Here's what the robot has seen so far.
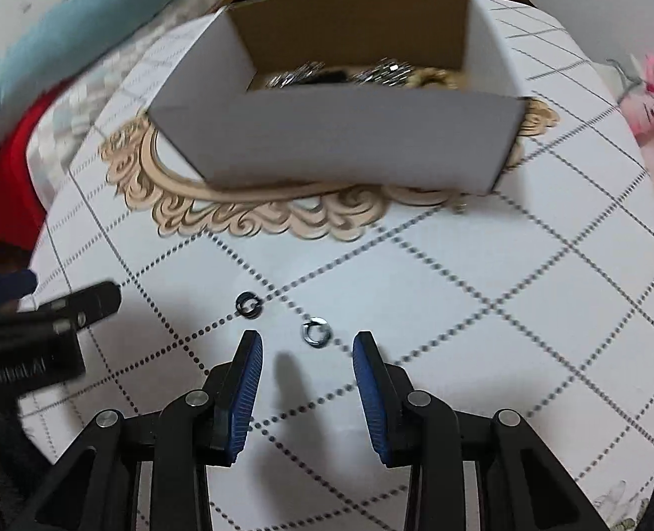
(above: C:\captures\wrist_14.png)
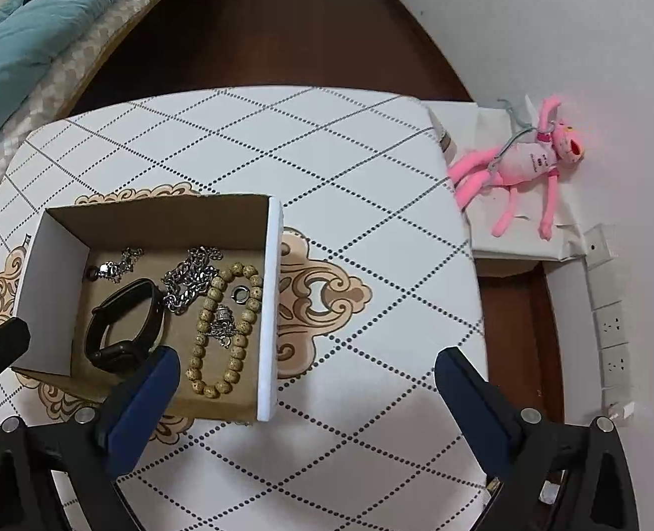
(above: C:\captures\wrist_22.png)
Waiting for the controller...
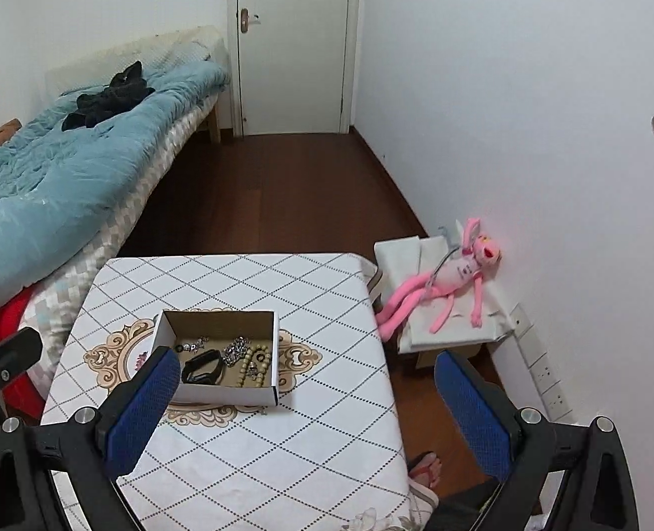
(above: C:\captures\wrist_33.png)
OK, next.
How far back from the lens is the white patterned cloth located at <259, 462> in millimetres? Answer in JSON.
{"estimate_mm": 332}

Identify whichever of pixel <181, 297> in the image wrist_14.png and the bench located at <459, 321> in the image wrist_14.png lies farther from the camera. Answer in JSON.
{"estimate": "pixel <181, 297> in the image wrist_14.png"}

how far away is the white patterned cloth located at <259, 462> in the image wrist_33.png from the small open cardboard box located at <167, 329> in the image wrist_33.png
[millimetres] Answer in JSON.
{"estimate_mm": 237}

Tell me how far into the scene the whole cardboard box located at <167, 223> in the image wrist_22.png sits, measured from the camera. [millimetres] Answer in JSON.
{"estimate_mm": 183}

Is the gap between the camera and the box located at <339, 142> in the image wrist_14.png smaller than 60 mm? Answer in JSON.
{"estimate": false}

